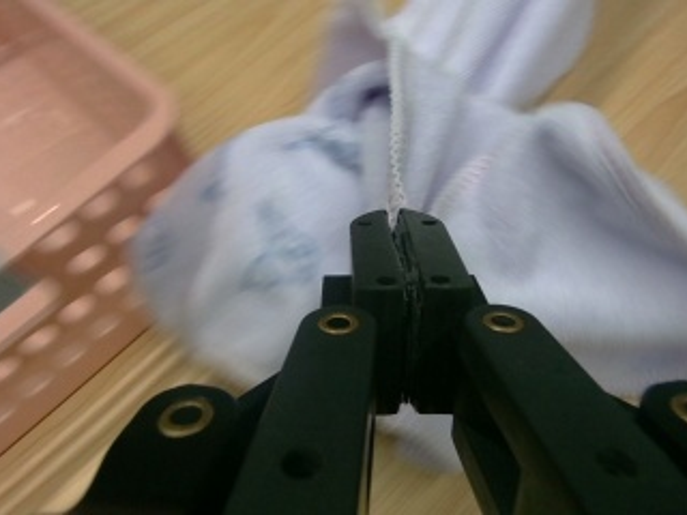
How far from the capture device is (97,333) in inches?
7.06

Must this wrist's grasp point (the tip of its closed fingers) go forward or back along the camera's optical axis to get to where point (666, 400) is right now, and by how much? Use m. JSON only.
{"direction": "back", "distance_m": 0.053}

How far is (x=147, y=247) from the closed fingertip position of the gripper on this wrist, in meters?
0.10

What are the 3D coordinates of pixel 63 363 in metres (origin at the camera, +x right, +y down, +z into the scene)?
(-0.104, 0.040, 0.176)

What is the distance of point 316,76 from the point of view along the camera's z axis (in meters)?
0.27

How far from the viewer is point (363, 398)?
60 millimetres

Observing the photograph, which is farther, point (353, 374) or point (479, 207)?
point (479, 207)

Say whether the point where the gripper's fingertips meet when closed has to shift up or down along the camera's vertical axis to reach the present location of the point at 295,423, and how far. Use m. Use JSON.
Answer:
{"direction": "down", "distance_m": 0.018}

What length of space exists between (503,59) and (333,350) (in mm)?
202

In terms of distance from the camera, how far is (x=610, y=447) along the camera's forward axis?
0.05m

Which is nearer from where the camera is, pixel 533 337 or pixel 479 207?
pixel 533 337

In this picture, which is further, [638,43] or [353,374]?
[638,43]

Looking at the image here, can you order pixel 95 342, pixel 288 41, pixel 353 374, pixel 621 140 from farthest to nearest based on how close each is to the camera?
pixel 288 41, pixel 621 140, pixel 95 342, pixel 353 374

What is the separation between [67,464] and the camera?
0.18 m

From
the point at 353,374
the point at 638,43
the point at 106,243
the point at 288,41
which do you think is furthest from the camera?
the point at 288,41

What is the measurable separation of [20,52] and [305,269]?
30.3cm

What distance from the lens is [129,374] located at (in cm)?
19.1

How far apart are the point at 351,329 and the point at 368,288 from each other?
11 mm

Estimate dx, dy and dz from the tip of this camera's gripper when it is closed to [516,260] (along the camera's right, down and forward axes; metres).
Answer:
(0.047, -0.001, 0.051)

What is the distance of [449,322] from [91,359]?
0.520ft

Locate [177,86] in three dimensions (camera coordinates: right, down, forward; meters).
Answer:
(-0.100, -0.103, 0.285)

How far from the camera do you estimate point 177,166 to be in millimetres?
156

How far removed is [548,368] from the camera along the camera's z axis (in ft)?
0.21

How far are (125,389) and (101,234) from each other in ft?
0.24

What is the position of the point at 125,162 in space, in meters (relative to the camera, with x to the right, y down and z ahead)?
(-0.062, -0.027, 0.135)

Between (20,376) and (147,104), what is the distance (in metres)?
0.10

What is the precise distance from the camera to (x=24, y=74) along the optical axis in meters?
0.31
